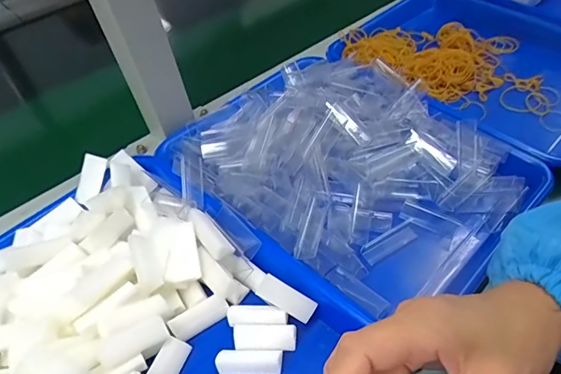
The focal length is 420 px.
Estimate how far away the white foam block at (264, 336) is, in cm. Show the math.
Edges: (233, 338), (296, 338)
Physical span ≈ 4.8 cm
Span in the image = 296 - 233 = 63 px
Distance from the camera = focal length * physical span / span in the image = 420 * 4.8 / 63 = 32.0 cm
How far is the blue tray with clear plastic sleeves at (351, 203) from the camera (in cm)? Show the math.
Edges: (212, 114), (460, 273)
Physical span ≈ 28.2 cm
Span in the image = sqrt((460 - 212)^2 + (273 - 114)^2) = 295 px
Distance from the camera = focal length * physical span / span in the image = 420 * 28.2 / 295 = 40.1 cm
